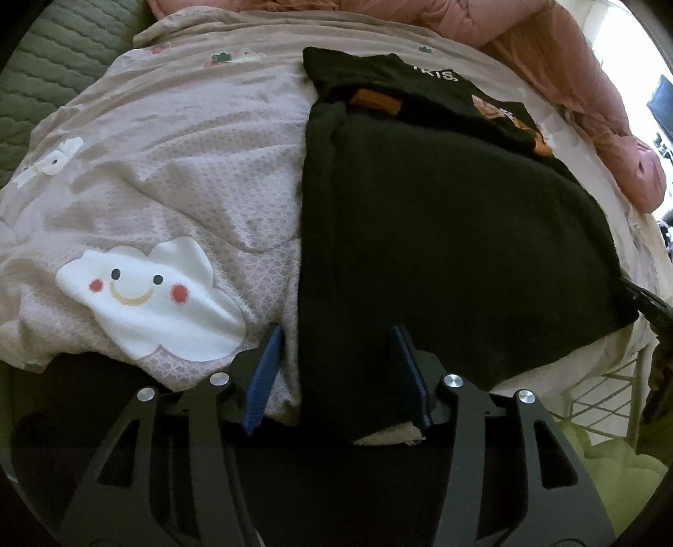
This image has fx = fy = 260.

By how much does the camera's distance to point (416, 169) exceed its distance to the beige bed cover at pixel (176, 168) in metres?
The additional distance from the camera to point (416, 169), beyond the beige bed cover at pixel (176, 168), is 0.032 m.
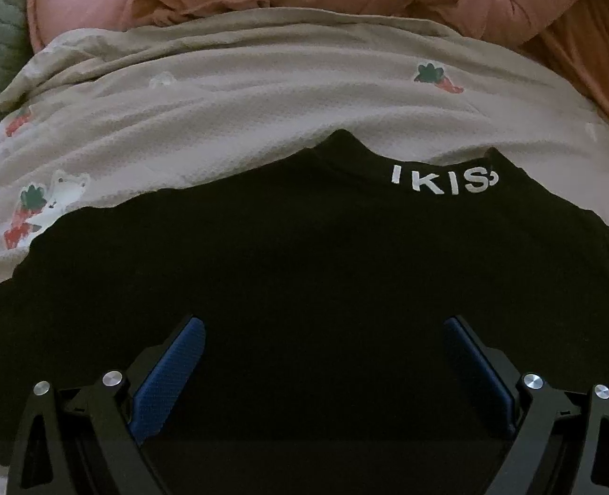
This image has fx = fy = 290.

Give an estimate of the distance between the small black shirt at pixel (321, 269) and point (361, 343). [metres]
As the crow flies, the small black shirt at pixel (321, 269) to point (361, 343) is 0.041 m.
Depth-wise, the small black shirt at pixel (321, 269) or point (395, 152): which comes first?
Of the small black shirt at pixel (321, 269) and point (395, 152), the one in front from the camera's view is the small black shirt at pixel (321, 269).
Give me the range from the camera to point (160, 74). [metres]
The estimated depth of point (160, 74) from the camera is 0.263 m.
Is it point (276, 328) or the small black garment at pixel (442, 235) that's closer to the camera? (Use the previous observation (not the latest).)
In the depth comparison of point (276, 328) and the small black garment at pixel (442, 235), the closer one is point (276, 328).
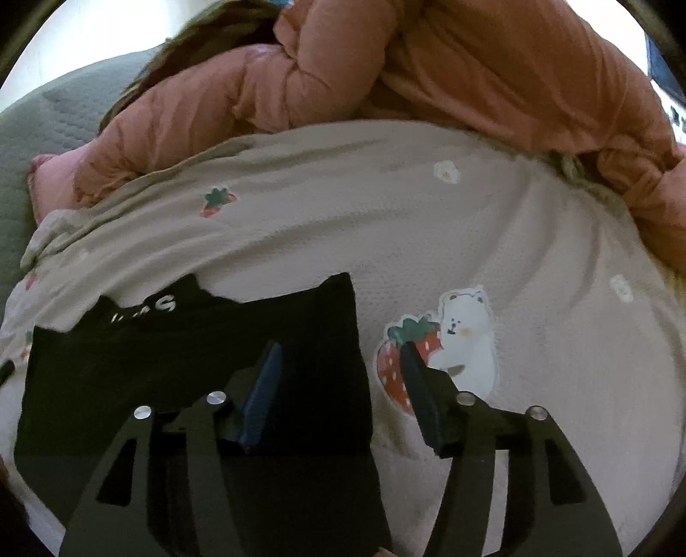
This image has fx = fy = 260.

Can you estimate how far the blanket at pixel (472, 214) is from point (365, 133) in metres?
In the real scene, point (365, 133) and the blanket at pixel (472, 214) are separated by 0.191 m, point to point.
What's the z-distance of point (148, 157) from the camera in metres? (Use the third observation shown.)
The distance between the camera and point (148, 157) comes out to 0.323 m.
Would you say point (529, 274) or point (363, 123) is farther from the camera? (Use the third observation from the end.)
Between point (529, 274) and point (363, 123), the greater distance from the camera belongs to point (363, 123).
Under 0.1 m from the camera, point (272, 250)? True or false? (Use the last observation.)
false
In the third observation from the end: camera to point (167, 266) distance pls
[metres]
The distance between the lens and point (167, 266) is 0.110 m.
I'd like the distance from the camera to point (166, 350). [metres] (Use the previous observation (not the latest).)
The photo places point (166, 350) at a depth of 0.087 m.
